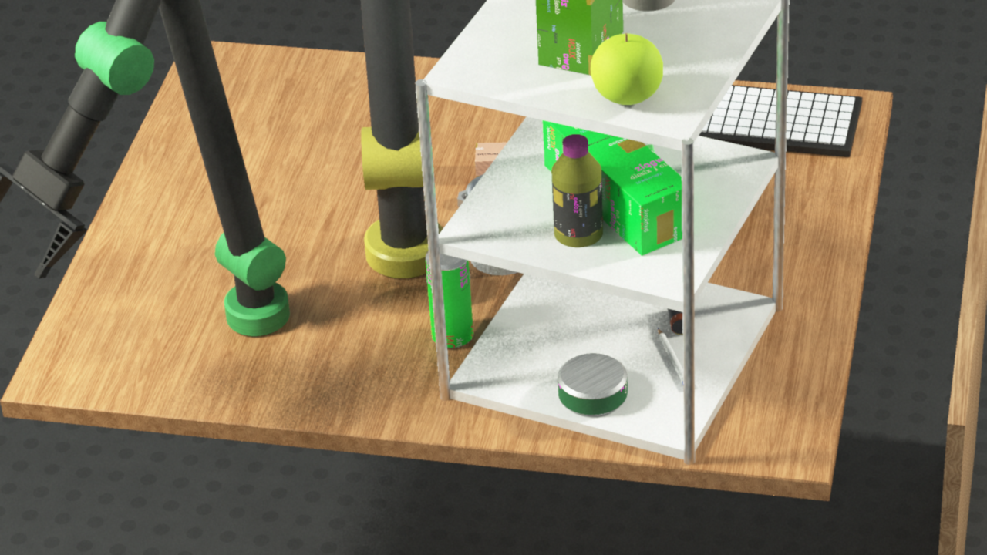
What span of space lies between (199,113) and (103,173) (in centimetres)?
169.0

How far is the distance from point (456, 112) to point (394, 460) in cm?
67.9

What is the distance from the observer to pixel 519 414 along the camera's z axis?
11.255 feet

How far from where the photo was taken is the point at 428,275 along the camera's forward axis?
348.1cm

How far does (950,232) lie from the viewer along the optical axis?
4.756m

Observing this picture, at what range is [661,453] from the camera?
3367 mm

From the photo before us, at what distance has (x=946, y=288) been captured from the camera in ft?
15.218

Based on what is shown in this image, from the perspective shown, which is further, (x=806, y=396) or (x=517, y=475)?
(x=517, y=475)

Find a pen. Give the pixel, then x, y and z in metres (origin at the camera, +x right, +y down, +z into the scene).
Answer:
(671, 354), at (0.220, 0.095, 3.476)

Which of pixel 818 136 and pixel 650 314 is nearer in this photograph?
pixel 650 314

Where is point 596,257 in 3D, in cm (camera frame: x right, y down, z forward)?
(12.0, -2.4, 327.9)

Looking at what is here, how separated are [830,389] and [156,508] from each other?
1293 mm

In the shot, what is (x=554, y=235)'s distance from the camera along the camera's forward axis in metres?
3.311

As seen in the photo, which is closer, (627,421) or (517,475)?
(627,421)

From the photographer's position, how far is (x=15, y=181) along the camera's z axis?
3247 mm

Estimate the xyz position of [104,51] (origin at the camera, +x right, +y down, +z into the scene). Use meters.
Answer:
(-0.438, -0.255, 3.157)

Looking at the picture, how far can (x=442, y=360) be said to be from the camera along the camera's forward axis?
3422 millimetres

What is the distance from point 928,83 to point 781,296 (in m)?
1.649
